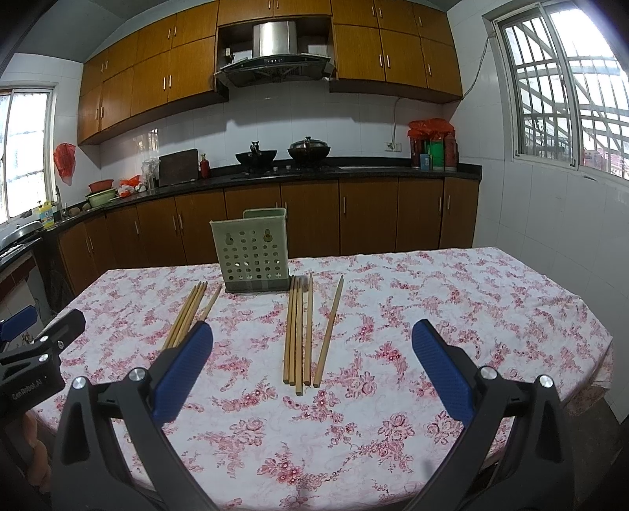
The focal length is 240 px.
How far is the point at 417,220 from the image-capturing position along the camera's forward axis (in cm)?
166.4

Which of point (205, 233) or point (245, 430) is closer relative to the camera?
point (245, 430)

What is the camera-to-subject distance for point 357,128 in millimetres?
1918

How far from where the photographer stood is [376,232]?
5.528 ft

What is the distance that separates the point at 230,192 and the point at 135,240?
0.937 m

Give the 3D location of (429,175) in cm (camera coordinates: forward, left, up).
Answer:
(155.1, -85.6, 59.7)

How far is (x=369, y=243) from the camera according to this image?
171.4 cm

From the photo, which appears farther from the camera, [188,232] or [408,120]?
[408,120]

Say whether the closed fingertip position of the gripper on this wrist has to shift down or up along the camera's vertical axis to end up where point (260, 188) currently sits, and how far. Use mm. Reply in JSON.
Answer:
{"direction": "up", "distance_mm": 487}

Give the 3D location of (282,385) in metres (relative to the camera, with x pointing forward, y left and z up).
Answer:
(0.254, 0.035, -0.151)

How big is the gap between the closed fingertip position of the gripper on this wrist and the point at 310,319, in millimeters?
245

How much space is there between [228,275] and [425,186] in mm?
1589

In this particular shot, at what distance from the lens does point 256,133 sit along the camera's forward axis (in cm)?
187.8

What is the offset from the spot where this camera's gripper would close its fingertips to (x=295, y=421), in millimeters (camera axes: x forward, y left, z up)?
(77, 19, -134)

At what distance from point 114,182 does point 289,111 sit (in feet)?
6.522

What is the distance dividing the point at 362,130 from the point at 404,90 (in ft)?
1.817

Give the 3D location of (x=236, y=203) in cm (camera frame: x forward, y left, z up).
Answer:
(154.4, 51.7, 35.5)

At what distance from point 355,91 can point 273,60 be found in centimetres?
79.1

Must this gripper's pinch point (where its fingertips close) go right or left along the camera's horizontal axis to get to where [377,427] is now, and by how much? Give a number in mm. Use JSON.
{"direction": "right", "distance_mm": 65}

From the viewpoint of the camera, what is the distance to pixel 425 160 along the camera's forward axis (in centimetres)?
178.0

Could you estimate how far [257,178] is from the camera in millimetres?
1495

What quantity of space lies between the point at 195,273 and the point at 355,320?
392mm

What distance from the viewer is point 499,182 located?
52.52 inches

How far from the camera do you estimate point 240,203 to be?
1549mm

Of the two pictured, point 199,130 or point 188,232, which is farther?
point 199,130

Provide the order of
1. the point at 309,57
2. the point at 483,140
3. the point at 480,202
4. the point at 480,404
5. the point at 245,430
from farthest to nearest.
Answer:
the point at 480,202, the point at 483,140, the point at 309,57, the point at 245,430, the point at 480,404

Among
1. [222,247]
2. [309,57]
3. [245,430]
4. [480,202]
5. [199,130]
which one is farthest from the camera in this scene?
[199,130]
